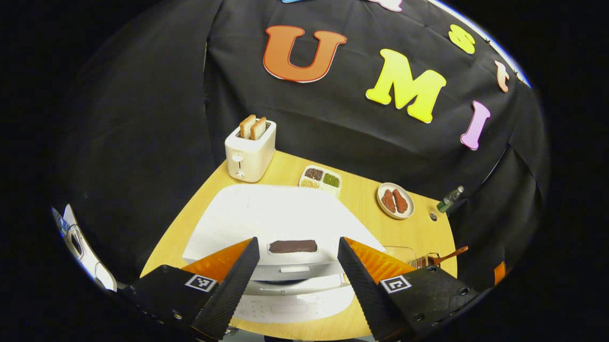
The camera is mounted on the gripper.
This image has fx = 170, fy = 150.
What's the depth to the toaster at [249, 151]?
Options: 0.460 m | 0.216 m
0.460 m
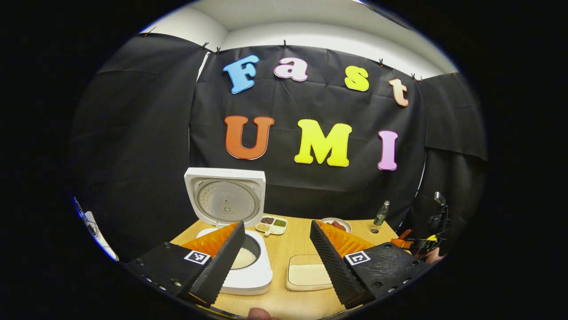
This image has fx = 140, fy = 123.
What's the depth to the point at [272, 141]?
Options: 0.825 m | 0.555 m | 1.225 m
0.825 m
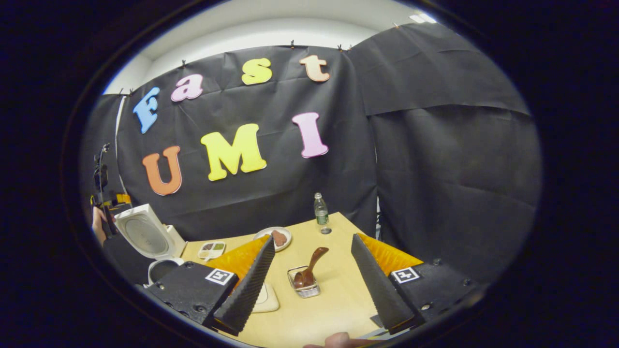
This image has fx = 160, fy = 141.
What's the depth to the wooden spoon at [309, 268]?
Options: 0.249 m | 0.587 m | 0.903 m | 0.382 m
0.382 m
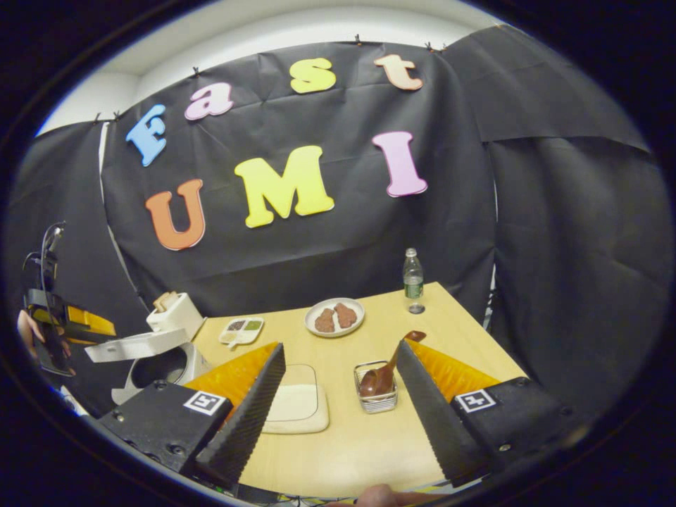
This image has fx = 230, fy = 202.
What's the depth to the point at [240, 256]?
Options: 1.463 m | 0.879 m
0.879 m
